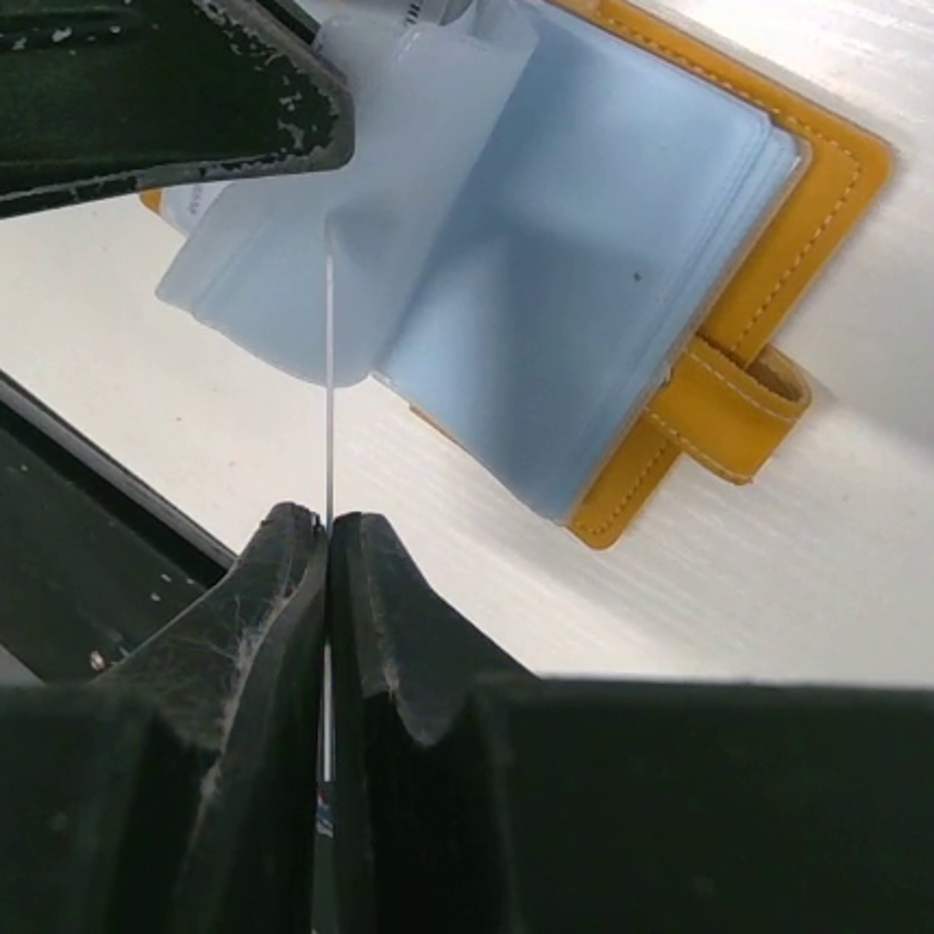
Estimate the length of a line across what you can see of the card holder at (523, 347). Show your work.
Real span ≈ 9.6 cm
Edges: (407, 399), (621, 2)
Span in the image = √((621 − 407)² + (399 − 2)²) = 451 px
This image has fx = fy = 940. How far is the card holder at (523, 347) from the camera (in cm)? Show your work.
Distance = focal length × real span / span in the image = 940 × 9.6 / 451 = 20.0 cm
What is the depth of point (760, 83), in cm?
16.2
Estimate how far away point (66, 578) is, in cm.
39.2
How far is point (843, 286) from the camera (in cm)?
17.0
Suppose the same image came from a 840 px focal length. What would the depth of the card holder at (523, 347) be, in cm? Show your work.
Distance = focal length × real span / span in the image = 840 × 9.6 / 451 = 17.9 cm
